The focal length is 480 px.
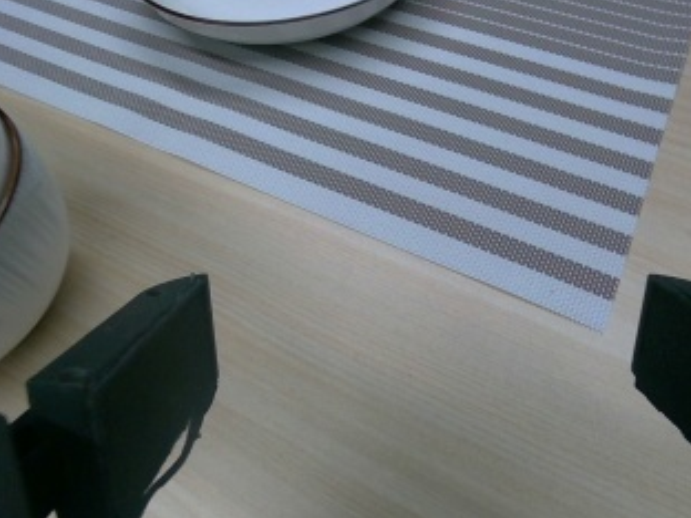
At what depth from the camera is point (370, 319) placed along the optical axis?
7.41 inches

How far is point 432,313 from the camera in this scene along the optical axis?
18.7 cm

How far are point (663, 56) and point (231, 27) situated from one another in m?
0.228

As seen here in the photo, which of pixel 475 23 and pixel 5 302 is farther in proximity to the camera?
pixel 475 23

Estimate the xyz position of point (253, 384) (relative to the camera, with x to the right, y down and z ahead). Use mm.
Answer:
(-33, 46, 180)

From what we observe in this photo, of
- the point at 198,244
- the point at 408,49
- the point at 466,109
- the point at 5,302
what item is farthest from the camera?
the point at 408,49

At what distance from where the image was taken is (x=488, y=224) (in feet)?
0.671

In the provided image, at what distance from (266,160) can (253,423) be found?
0.122 m

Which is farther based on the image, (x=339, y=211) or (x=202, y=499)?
(x=339, y=211)

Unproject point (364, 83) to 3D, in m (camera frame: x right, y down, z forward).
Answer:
(0.011, -0.094, 0.256)

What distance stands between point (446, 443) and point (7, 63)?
1.038 feet

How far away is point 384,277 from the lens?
197 mm

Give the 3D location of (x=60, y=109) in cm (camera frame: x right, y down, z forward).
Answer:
(-15.1, -8.0, 26.7)

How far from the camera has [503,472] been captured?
0.156m

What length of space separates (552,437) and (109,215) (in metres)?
0.207

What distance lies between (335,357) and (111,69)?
8.49 inches

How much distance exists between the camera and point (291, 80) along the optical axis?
263 millimetres

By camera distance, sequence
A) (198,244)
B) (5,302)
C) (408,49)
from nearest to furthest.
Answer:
(5,302) < (198,244) < (408,49)

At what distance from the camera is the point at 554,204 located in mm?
206

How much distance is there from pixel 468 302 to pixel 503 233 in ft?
0.120

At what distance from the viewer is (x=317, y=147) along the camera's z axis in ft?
0.774

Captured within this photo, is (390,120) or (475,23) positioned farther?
(475,23)

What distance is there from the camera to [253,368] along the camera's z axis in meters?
0.183
